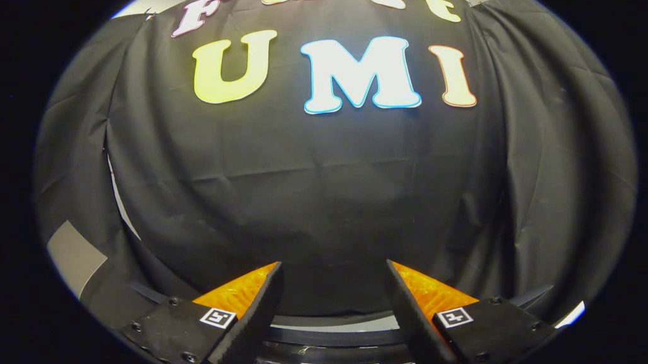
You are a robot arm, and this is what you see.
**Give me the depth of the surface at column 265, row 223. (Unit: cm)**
Roughly 67.4cm.

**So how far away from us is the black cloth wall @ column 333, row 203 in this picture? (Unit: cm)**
It's about 64.7cm away.

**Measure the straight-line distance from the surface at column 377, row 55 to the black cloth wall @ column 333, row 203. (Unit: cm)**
Around 56.4cm, point to point.

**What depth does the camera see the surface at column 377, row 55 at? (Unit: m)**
It's 0.518m away.

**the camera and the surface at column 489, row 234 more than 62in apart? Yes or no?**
no

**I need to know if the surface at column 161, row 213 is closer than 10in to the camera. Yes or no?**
no

